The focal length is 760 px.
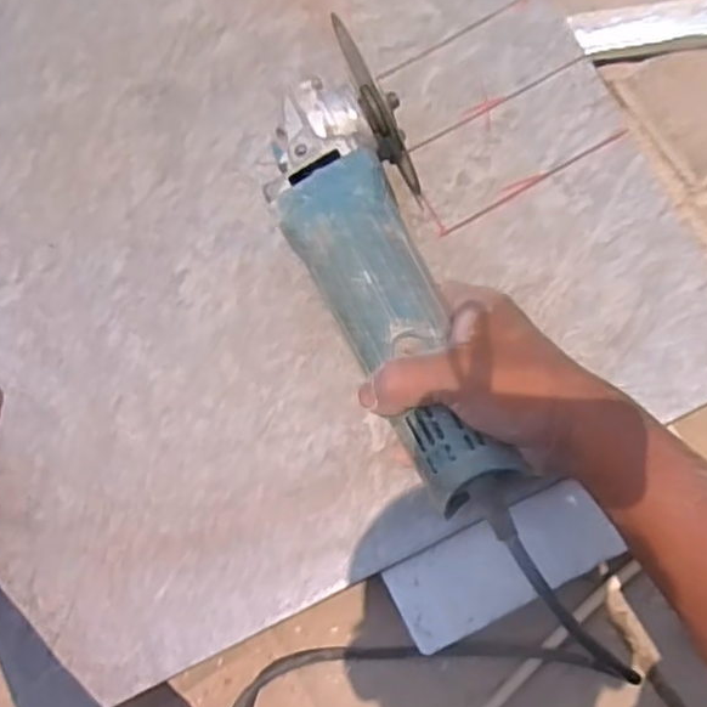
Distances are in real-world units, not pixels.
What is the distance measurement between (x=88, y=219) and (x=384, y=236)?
0.224m

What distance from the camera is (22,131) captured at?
56.4cm

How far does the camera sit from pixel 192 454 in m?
0.482

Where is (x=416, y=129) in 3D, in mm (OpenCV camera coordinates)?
(42, -135, 508)

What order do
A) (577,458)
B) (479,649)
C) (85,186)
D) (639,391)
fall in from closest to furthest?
(577,458) → (639,391) → (479,649) → (85,186)

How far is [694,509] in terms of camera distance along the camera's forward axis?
0.988ft

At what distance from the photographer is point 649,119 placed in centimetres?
56.5

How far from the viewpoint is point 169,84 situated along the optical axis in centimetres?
54.8

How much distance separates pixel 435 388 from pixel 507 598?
6.13 inches

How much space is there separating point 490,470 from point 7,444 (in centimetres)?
32.4

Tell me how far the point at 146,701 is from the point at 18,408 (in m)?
0.224

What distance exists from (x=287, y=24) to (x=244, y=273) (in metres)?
0.164

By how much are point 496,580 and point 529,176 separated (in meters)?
0.248

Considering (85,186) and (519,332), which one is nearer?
(519,332)

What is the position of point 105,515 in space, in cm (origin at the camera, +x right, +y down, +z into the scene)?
(-15.6, 10.6, 48.6)

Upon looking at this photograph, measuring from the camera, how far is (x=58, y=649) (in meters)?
0.465

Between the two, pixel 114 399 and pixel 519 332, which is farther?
pixel 114 399

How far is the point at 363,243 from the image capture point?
0.410 meters

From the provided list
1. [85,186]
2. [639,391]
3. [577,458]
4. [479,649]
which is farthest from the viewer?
[85,186]

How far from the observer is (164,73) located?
55.1cm

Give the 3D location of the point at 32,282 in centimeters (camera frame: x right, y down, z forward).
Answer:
(-20.6, -4.0, 53.3)

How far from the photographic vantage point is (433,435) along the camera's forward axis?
0.379 metres

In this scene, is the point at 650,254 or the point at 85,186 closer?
the point at 650,254
